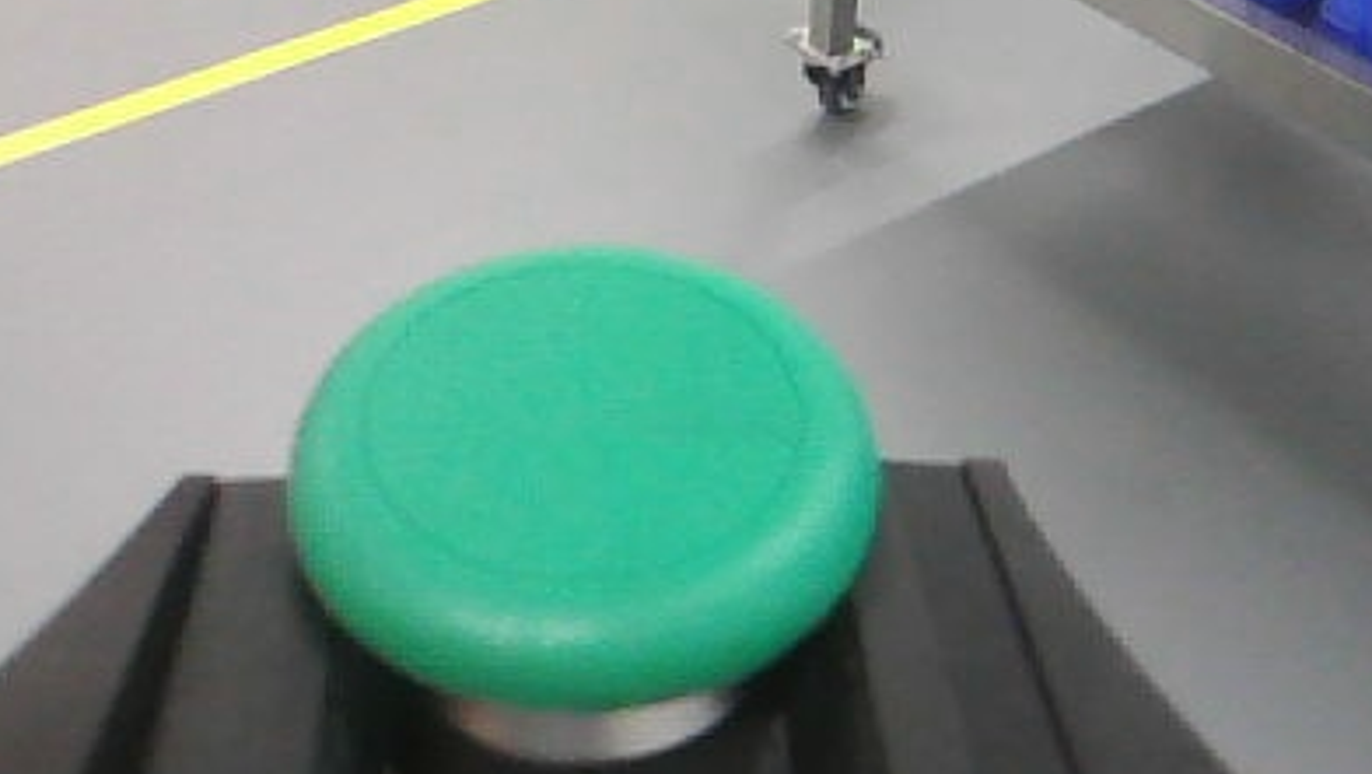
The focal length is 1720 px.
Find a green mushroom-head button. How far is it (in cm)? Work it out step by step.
Pixel: (586, 467)
Opposite edges: (297, 537), (870, 422)
Span in the image = sqrt((870 - 297)^2 + (537 - 422)^2) = 584 px
Real span ≈ 3.5 cm
Depth = focal length * real span / span in the image = 1720 * 3.5 / 584 = 10.3 cm
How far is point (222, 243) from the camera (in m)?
1.805
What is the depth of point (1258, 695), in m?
1.323
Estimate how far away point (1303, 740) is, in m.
1.289
